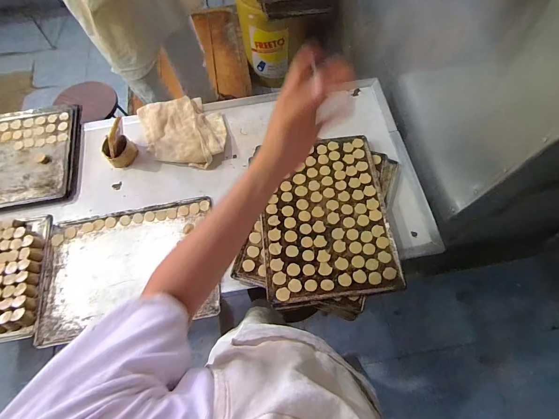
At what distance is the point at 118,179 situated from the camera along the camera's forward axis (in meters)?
0.906

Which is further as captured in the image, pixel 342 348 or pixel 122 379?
pixel 342 348

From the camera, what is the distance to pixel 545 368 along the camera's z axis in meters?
1.255

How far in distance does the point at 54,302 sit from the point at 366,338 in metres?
1.284

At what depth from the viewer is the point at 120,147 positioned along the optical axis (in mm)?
885

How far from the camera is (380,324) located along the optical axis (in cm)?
146.0

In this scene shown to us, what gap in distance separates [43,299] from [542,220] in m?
1.683

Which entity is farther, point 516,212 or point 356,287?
point 516,212

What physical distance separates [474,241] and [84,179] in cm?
155.9

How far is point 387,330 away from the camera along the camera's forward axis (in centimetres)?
145.6

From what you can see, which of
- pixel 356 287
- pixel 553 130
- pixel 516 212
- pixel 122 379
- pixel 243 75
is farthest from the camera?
pixel 243 75

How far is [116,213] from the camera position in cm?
85.9

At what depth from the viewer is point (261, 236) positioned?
77.8cm

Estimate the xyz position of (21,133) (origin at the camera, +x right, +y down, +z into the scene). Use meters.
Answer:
(-0.835, -0.245, 0.963)

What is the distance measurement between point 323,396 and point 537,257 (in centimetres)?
138.3

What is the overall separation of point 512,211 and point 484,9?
0.867m

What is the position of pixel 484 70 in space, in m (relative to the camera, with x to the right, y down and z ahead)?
(0.473, -0.321, 0.687)

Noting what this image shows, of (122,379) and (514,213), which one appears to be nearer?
(122,379)

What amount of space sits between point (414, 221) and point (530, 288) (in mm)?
887

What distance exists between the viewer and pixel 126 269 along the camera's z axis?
803 mm

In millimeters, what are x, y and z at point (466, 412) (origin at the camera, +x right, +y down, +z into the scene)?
(841, 913, 1336)

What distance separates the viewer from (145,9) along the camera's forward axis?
1.006m

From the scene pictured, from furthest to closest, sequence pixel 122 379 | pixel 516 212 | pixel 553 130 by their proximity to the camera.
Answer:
pixel 516 212 > pixel 553 130 > pixel 122 379
